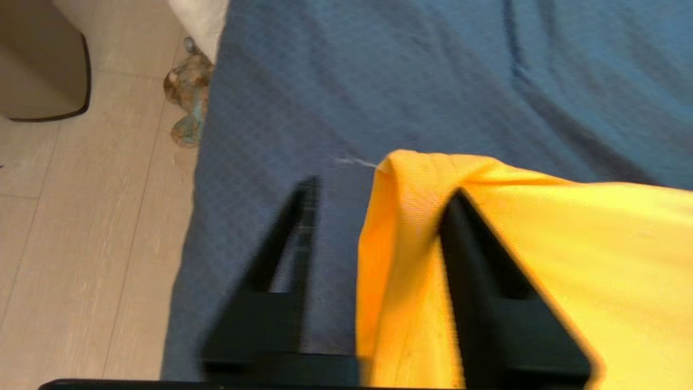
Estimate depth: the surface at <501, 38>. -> ~237 mm.
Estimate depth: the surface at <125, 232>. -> ~695 mm.
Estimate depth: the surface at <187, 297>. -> ~198 mm.
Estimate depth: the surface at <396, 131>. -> ~216 mm.
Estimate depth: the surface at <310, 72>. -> ~218 mm.
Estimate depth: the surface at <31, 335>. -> ~652 mm.
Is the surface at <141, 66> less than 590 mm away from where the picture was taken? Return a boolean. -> False
